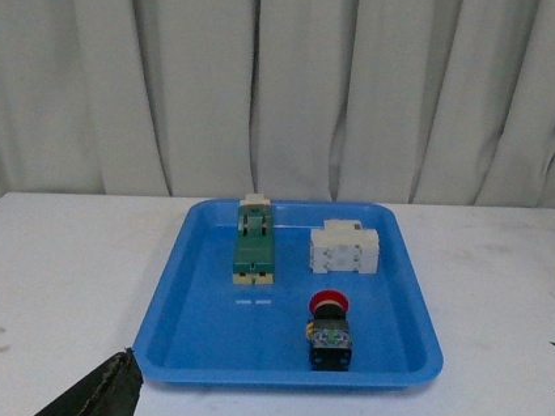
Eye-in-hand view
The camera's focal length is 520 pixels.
**If this photo were mirrored left-to-right, would the green terminal block located at [253, 264] then appear to the right of the white component located at [343, 246]?**
yes

**If the image's left-right axis were reversed, which side of the green terminal block located at [253, 264] would the white component located at [343, 246] be on: left or right?**
left

